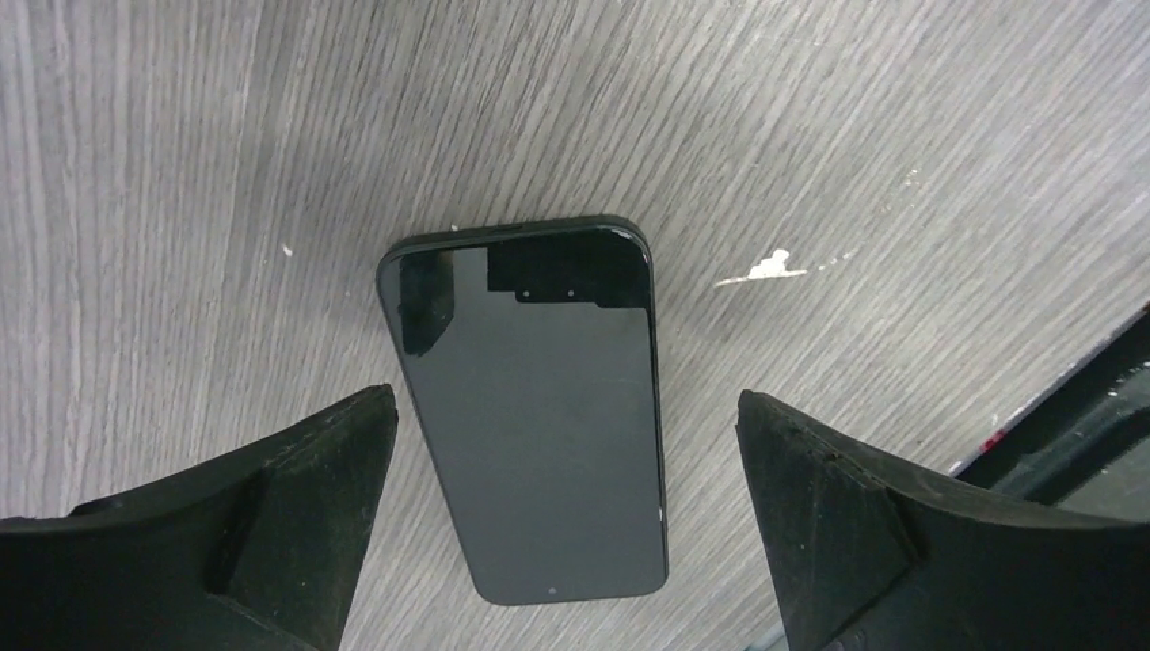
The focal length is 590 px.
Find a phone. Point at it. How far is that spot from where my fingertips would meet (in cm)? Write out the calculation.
Where the fingertips would meet: pixel (562, 399), depth ≈ 14.9 cm
Phone: pixel (517, 301), depth ≈ 15.5 cm
Ahead = object depth - fingertip depth = 15.5 - 14.9 = 0.6 cm
Right of the fingertips ≈ -1.2 cm
Down from the fingertips ≈ -2.5 cm
Total distance = √(ahead² + right² + down²) = √(0.6² + (-1.2)² + (-2.5)²) = 2.8 cm
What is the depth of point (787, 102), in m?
0.133
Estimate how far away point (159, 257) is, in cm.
15.6
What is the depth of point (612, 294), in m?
0.154
